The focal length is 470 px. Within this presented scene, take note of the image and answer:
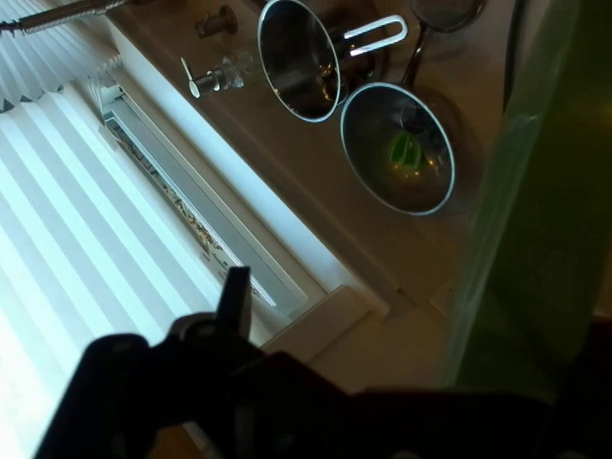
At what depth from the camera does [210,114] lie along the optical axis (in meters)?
0.85

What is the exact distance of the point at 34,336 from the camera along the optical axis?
67.9 cm

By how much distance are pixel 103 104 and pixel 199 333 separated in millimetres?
1023

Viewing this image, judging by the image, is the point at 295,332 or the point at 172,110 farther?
the point at 172,110

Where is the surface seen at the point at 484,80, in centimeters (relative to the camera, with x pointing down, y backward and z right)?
(-18.1, -57.5, 21.5)

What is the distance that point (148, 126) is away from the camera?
989mm

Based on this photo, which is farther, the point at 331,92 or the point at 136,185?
the point at 136,185

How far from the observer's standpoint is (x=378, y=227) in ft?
2.56

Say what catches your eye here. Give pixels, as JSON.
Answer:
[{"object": "lid", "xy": [551, 222]}]

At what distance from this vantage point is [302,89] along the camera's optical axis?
70.6 centimetres

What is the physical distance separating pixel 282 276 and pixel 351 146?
26.6 cm

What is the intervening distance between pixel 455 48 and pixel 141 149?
0.66 m

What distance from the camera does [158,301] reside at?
2.421 ft

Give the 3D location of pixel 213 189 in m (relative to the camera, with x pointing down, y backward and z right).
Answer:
(-0.077, -0.895, -0.180)

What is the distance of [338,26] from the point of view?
60.8 cm

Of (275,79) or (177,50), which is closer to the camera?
(275,79)

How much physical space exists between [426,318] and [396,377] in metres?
0.11

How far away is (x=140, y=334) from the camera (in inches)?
27.80
